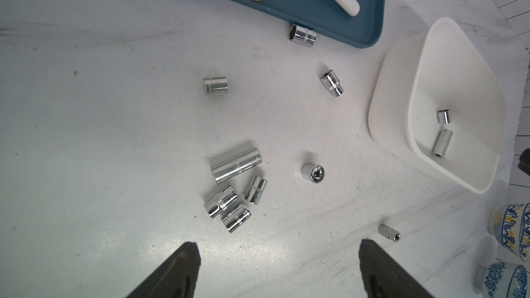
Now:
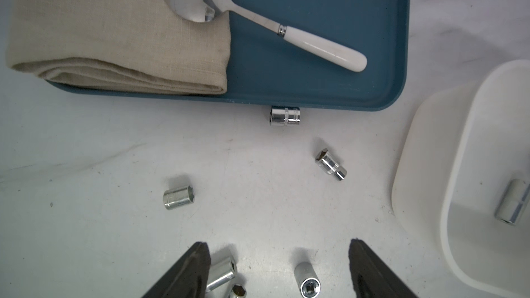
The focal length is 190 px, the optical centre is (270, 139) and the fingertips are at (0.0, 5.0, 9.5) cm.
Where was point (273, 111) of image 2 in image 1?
[297, 28]
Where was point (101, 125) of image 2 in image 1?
[138, 3]
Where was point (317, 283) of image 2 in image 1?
[323, 170]
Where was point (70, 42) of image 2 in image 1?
out of view
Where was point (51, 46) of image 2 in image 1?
out of view
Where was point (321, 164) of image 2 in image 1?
[326, 81]
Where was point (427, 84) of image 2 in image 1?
[392, 41]
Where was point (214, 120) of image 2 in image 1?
[245, 26]
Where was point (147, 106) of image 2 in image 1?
out of view
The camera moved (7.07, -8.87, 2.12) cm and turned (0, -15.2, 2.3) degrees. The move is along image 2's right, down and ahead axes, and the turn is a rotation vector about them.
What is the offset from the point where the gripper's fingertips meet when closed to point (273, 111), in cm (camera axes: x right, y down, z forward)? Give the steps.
Match in image 1: (297, 28)
Lens distortion: small
Corrected for the turn = (297, 28) rotated by (0, 15.2, -2.3) degrees = (347, 18)
Disparity in y = 18 - 111 = -93 px
Pixels from centre = 18 - 139 = -121 px
Depth = (focal length * move down - pixels from centre * move ahead) / disparity = (190 * (-8.87) - (-121) * 2.12) / (-93) = (-1685.3 - (-256.52)) / (-93) = -1428.78 / (-93) = 15.4 cm
Right of the camera = (x - centre x) * depth / focal length = (273 - 270) * 15.4 / 190 = 0.2 cm
Down from the camera = (y - centre y) * depth / focal length = (111 - 139) * 15.4 / 190 = -2.3 cm
From the fingertips = (right, down, depth) - fingertips = (0.2, -2.3, 15.4) - (0.0, 5.0, 9.5) = (0.2, -7.3, 5.9) cm
Between the fingers? no
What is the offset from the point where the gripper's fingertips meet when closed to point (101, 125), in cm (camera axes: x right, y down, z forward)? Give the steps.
Match in image 1: (138, 3)
Lens distortion: small
Corrected for the turn = (138, 3) rotated by (0, 15.2, -2.3) degrees = (198, 25)
Disparity in y = 25 - 125 = -100 px
Pixels from centre = 25 - 139 = -114 px
Depth = (focal length * move down - pixels from centre * move ahead) / disparity = (190 * (-8.87) - (-114) * 2.12) / (-100) = (-1685.3 - (-241.68)) / (-100) = -1443.62 / (-100) = 14.4 cm
Right of the camera = (x - centre x) * depth / focal length = (101 - 270) * 14.4 / 190 = -12.8 cm
Down from the camera = (y - centre y) * depth / focal length = (125 - 139) * 14.4 / 190 = -1.1 cm
From the fingertips = (right, down, depth) - fingertips = (-12.8, -1.1, 14.4) - (0.0, 5.0, 9.5) = (-12.8, -6.1, 4.9) cm
Between the fingers? no
